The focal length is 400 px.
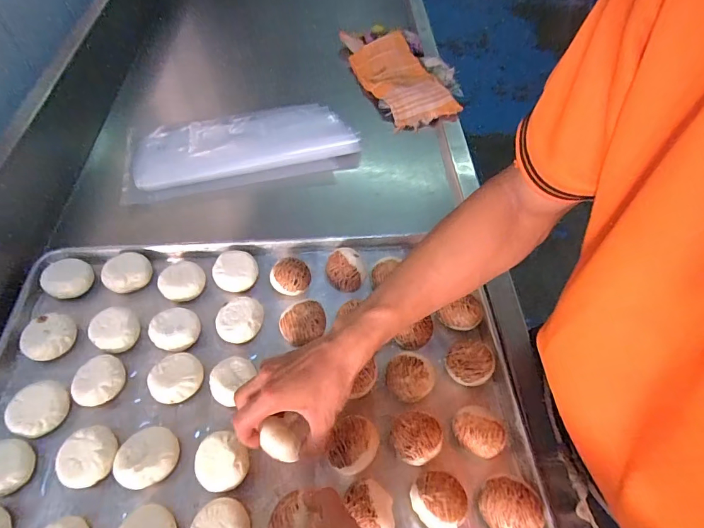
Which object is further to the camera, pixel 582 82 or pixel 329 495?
pixel 329 495

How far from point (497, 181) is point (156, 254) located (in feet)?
1.511

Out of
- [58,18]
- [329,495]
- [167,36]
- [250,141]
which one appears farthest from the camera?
[167,36]

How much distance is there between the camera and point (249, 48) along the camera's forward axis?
1.257 metres

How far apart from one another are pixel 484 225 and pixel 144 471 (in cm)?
41.4

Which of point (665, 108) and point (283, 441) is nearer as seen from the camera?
point (665, 108)

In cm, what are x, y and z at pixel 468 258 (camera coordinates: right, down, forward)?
(11.2, -0.5, 38.4)

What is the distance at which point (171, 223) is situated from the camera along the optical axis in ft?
2.142

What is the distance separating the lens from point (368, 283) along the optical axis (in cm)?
57.8

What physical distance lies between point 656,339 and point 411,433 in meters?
0.251

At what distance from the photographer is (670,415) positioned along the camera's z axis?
0.259m

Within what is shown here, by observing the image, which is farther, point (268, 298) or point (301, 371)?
point (268, 298)

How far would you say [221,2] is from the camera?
3.670 ft

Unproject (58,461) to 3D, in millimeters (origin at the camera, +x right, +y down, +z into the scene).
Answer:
(-297, 200, 406)

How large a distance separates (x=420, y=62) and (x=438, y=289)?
700 millimetres

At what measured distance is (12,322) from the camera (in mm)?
520

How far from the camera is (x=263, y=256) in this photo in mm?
577

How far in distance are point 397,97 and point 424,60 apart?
0.171 m

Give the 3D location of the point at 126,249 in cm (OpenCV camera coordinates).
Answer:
(-31.3, -2.0, 55.6)

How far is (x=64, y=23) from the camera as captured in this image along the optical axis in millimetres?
872

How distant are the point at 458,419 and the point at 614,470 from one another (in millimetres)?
153

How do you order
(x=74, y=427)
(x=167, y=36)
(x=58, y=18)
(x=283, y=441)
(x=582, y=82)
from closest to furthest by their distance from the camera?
1. (x=582, y=82)
2. (x=283, y=441)
3. (x=74, y=427)
4. (x=58, y=18)
5. (x=167, y=36)

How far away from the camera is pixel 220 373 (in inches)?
18.04
